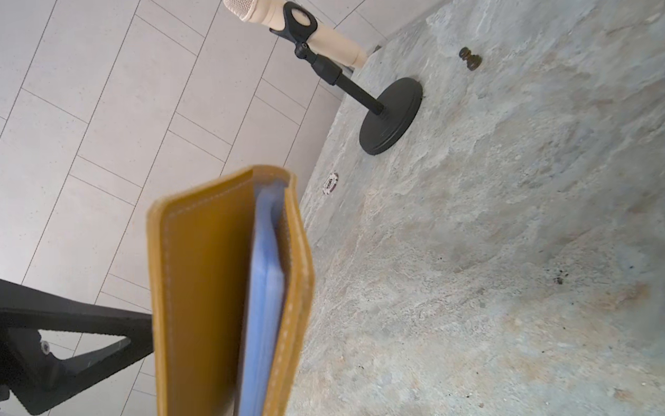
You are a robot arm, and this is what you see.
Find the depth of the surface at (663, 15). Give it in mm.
roughly 356mm
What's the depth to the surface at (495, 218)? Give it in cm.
roughly 38.0cm
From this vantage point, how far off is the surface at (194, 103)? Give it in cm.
roughly 71.3cm
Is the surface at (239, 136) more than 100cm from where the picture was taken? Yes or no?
no
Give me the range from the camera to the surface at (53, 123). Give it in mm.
roughly 591mm
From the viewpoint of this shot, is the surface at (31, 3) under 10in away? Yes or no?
no
